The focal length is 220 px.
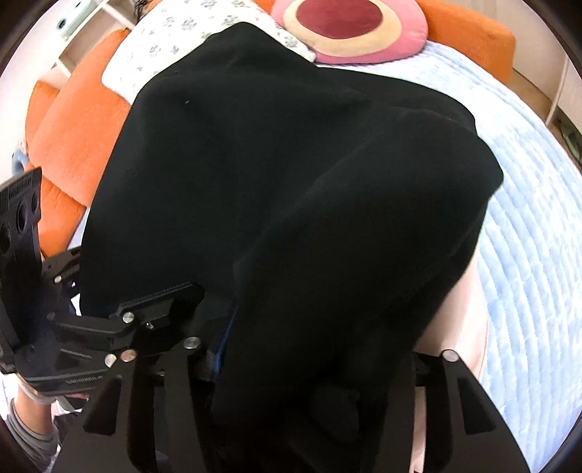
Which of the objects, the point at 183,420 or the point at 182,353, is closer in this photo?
the point at 183,420

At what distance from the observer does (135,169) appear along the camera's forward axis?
0.11 meters

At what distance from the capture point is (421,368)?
0.07 meters

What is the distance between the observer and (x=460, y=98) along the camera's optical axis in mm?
208

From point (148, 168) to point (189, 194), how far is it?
0.04m

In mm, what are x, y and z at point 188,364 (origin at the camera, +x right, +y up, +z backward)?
(-37, -43, -66)

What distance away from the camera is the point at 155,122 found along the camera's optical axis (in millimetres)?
108

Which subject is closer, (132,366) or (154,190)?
(132,366)

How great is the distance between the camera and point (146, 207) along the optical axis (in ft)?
0.38

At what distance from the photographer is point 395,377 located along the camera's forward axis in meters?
0.06

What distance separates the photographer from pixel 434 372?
0.06m

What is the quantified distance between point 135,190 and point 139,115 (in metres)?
0.05

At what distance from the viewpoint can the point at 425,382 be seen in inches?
2.51

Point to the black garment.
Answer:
(291, 200)

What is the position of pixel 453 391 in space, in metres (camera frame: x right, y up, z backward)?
(0.051, -0.047, -0.046)

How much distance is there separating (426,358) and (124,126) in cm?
21.8

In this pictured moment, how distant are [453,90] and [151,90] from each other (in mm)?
385

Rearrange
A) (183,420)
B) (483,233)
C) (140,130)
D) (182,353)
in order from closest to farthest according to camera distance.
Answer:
(183,420) → (182,353) → (140,130) → (483,233)
